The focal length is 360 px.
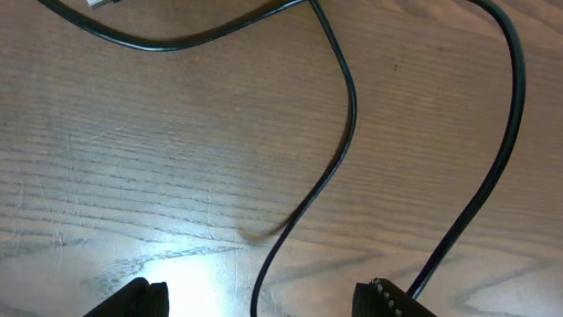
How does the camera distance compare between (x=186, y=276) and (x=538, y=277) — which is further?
(x=538, y=277)

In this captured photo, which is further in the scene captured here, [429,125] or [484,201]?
[484,201]

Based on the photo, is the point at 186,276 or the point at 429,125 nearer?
the point at 186,276

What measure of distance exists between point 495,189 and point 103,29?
0.324 meters

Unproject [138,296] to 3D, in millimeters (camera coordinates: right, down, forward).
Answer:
(-35, 34, 85)

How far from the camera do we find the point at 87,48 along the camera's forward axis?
0.202 m

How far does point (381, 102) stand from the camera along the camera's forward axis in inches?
10.43

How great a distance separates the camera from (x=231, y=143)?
24.0cm

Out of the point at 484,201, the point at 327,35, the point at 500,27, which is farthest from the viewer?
the point at 484,201

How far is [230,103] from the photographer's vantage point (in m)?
0.234

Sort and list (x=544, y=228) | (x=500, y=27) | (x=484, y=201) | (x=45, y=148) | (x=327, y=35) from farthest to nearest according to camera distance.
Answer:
(x=544, y=228) > (x=484, y=201) > (x=500, y=27) > (x=327, y=35) > (x=45, y=148)

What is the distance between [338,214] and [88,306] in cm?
19.1

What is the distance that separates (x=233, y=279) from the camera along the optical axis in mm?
264

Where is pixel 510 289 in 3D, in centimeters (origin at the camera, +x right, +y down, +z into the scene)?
(22.2, 12.8, 35.2)

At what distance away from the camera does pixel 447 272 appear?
323 millimetres

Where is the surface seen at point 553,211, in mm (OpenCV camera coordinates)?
(253, 50, 343)

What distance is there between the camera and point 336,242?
0.282m

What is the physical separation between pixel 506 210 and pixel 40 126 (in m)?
0.368

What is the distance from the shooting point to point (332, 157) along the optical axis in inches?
10.40

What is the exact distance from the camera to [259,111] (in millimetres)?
240

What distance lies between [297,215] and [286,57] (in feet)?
0.368

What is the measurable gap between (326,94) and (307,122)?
0.023 meters

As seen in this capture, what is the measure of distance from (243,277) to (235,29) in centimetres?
17.5
